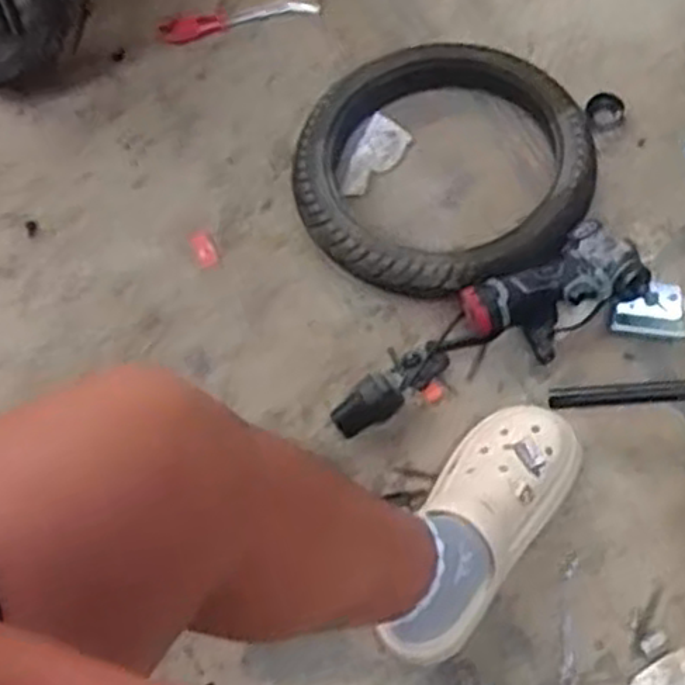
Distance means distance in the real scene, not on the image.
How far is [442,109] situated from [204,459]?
30.45 inches

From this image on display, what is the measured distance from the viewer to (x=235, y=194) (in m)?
1.180

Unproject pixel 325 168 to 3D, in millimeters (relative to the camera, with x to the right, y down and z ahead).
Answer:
(-20, -216, 1151)

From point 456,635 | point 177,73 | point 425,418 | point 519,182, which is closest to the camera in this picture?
point 456,635

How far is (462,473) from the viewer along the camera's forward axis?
933 millimetres

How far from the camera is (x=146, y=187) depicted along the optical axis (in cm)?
121.4

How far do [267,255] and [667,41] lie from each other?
1.978ft

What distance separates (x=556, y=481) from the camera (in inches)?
36.75

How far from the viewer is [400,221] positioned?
3.778 feet

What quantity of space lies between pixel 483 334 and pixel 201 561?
1.808 feet

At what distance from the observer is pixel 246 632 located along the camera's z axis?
663 millimetres

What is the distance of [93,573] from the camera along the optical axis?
53.3 centimetres

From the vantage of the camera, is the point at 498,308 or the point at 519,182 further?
the point at 519,182

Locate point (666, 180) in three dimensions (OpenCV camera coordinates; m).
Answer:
(0.402, -0.200, 1.103)

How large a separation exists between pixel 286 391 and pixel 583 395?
334mm

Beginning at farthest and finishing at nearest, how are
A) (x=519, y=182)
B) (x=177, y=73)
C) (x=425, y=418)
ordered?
(x=177, y=73)
(x=519, y=182)
(x=425, y=418)

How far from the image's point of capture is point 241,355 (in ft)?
3.699

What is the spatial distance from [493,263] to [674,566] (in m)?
0.370

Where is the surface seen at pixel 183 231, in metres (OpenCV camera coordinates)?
(-0.189, -0.137, 1.168)

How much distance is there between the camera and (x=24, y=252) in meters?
1.212

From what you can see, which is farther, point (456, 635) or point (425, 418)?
point (425, 418)

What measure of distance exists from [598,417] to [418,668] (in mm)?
314

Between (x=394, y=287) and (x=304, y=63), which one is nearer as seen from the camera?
(x=394, y=287)
